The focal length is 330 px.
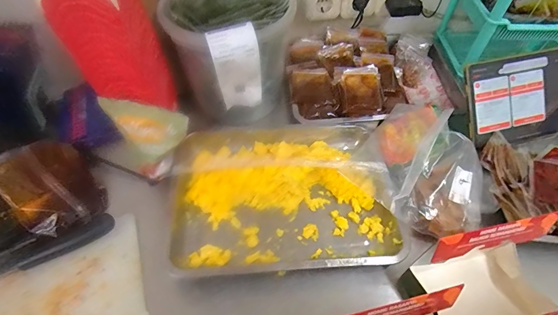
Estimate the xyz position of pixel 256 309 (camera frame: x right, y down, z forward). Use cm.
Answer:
(-3.5, 24.0, 51.6)

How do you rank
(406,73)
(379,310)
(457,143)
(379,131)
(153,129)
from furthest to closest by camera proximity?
(406,73) > (379,131) > (457,143) > (153,129) > (379,310)

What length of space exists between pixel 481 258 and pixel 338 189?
0.27 metres

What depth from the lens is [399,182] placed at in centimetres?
59.7

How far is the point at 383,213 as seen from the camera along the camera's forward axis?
597 millimetres

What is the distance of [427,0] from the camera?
81.9cm

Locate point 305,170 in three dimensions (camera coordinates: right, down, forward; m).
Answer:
(0.049, 0.025, 0.608)

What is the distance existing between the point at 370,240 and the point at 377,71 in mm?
368

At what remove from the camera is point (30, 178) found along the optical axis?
551 mm

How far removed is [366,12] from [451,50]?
0.903 feet

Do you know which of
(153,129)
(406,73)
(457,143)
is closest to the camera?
(153,129)

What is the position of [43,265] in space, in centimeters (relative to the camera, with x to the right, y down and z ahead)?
(-38.9, 17.8, 54.0)

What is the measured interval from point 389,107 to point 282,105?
0.802ft

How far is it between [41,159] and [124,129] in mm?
182

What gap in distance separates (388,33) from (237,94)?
0.47 m

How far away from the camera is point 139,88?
22.23 inches

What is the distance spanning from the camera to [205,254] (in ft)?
1.79

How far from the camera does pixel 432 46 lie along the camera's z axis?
838mm

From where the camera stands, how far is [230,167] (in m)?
0.62

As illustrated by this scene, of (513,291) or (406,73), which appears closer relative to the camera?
(513,291)

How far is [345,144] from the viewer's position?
2.255 ft

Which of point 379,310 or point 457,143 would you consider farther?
point 457,143
